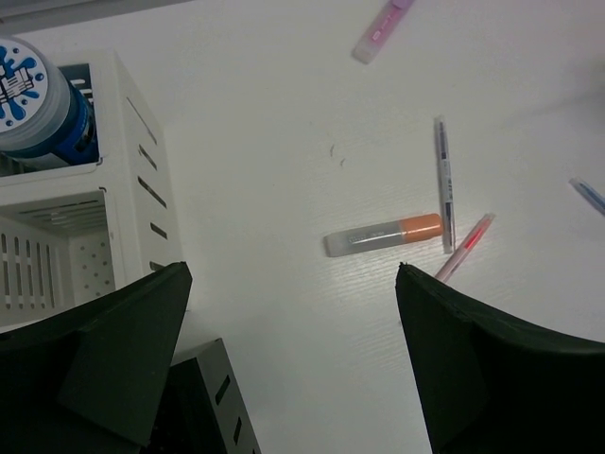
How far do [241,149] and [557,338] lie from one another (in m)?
0.349

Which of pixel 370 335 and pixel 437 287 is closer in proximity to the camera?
pixel 437 287

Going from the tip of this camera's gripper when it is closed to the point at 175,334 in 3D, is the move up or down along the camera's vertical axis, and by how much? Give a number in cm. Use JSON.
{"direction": "down", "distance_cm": 2.1}

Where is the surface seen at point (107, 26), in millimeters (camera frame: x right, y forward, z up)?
(-217, 401, 220)

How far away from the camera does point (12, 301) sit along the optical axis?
239mm

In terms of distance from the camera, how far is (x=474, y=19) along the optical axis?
1.459ft

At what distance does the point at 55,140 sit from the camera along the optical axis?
22.8 centimetres

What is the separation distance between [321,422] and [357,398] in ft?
0.130

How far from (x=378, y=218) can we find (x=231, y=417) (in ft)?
0.751

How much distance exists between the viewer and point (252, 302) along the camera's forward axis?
1.172ft

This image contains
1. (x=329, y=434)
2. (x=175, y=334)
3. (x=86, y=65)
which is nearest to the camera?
(x=175, y=334)

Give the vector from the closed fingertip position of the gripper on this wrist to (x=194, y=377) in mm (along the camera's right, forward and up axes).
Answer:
(-60, 70, -71)

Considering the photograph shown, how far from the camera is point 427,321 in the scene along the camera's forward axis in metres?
0.112

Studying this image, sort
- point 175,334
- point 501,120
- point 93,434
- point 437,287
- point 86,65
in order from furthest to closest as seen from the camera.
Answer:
point 501,120 → point 86,65 → point 175,334 → point 437,287 → point 93,434

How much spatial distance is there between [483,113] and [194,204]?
33.6 centimetres

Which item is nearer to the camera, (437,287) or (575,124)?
(437,287)

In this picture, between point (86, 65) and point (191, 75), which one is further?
point (191, 75)

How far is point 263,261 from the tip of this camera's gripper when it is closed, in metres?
0.220

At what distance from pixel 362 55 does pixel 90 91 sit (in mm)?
287

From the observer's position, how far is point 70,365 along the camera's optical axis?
76 millimetres

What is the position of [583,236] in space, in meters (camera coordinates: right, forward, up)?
(0.304, 0.401, -0.010)

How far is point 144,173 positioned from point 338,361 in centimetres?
24.0

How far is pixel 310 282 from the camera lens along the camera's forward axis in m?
0.366

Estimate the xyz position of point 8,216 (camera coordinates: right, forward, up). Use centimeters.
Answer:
(-19.9, 24.4, 0.7)

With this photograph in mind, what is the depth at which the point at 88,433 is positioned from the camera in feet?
0.270

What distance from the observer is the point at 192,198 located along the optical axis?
0.372 metres

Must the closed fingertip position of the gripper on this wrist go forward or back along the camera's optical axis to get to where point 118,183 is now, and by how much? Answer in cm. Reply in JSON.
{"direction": "forward", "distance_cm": 9.0}
